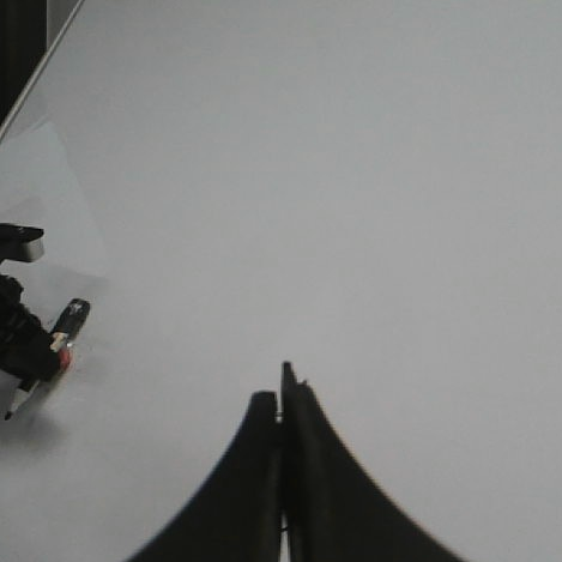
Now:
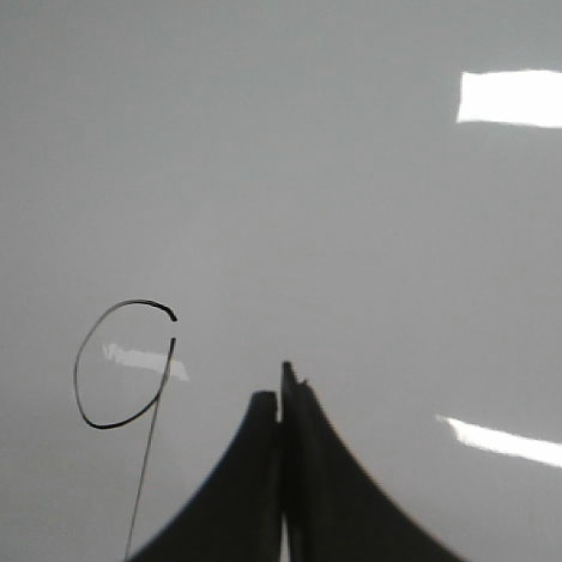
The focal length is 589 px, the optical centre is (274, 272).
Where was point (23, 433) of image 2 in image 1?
hidden
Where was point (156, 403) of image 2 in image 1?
hidden
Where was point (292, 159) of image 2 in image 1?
[441, 304]
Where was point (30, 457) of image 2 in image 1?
hidden
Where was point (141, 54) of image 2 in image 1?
[304, 191]
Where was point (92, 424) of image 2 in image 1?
hidden
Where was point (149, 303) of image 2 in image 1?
hidden
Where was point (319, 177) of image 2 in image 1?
[467, 325]
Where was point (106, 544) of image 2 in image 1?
out of view
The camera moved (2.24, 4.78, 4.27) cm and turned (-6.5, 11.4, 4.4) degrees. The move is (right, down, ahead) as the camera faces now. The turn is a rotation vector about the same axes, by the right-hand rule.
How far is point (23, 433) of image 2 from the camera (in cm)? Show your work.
In image 1: hidden, so can't triangulate
Depth by eye ≈ 43.8 cm
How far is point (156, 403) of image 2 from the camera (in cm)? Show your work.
In image 1: hidden, so can't triangulate
Depth by eye ≈ 41.1 cm
